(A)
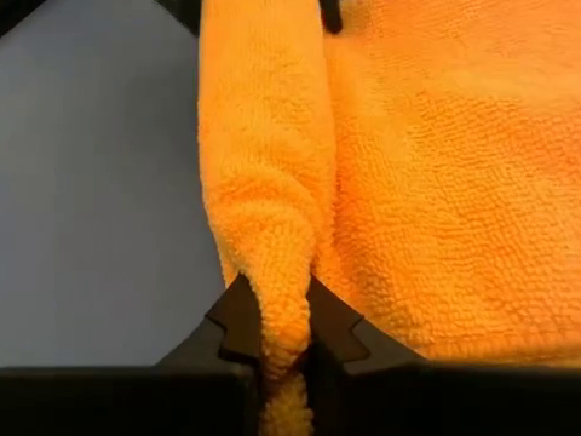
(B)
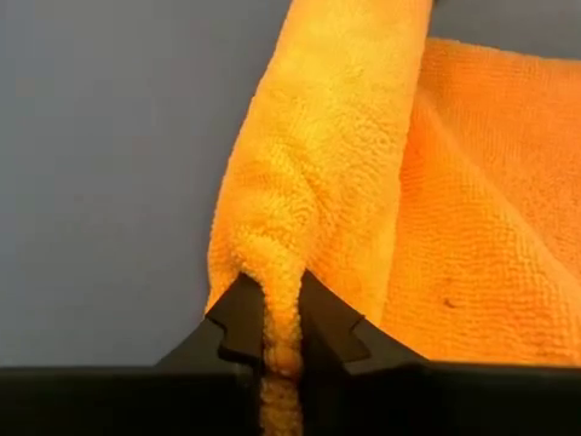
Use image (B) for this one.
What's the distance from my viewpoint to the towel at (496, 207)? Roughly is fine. 118 mm
